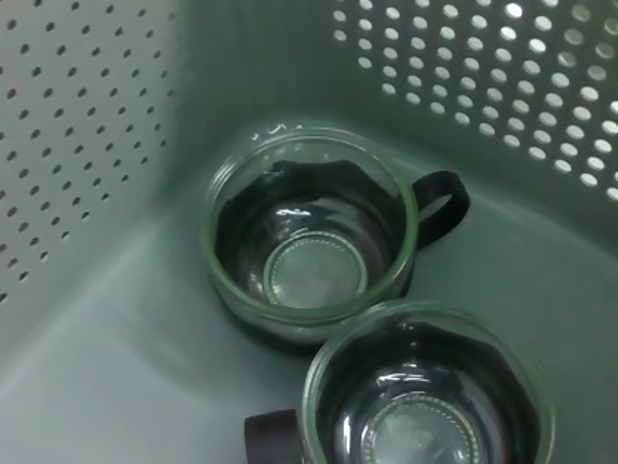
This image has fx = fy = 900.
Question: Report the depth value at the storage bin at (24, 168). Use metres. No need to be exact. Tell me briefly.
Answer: Maybe 0.29 metres.

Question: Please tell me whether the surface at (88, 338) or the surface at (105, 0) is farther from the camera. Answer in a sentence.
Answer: I think the surface at (88, 338).

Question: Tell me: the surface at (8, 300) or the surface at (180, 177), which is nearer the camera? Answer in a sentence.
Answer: The surface at (8, 300) is in front.

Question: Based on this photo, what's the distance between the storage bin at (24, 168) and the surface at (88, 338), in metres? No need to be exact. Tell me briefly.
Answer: Around 0.08 metres, point to point.

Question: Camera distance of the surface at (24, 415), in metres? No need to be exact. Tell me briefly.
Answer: Somewhere near 0.33 metres.

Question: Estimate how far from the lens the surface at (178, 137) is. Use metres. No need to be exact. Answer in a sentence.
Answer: I'd say 0.35 metres.

